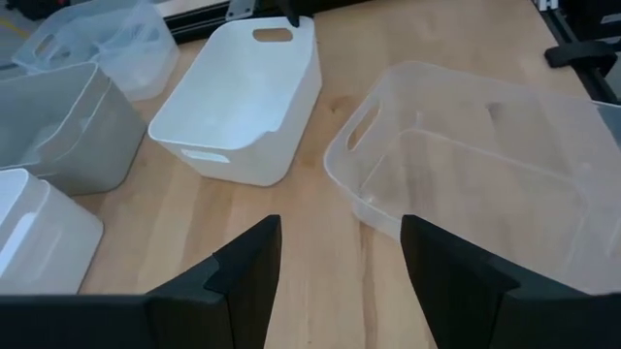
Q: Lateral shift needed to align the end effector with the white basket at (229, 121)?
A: 4.9 inches left or so.
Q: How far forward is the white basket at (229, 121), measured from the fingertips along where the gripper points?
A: Looks like 12.9 inches.
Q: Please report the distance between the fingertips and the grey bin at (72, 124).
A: I'd put it at 14.6 inches.
